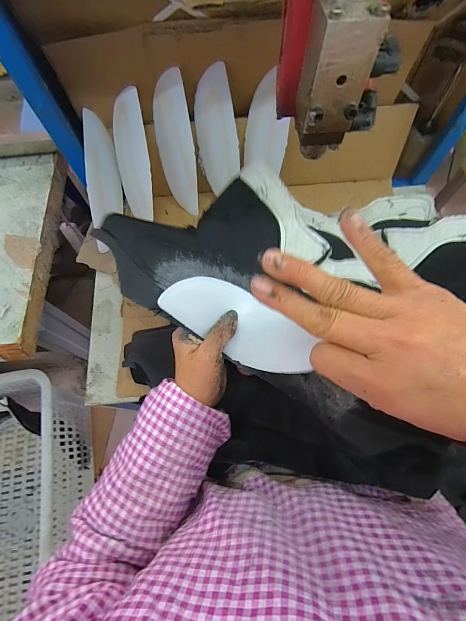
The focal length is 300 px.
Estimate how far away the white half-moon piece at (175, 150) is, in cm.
51.5
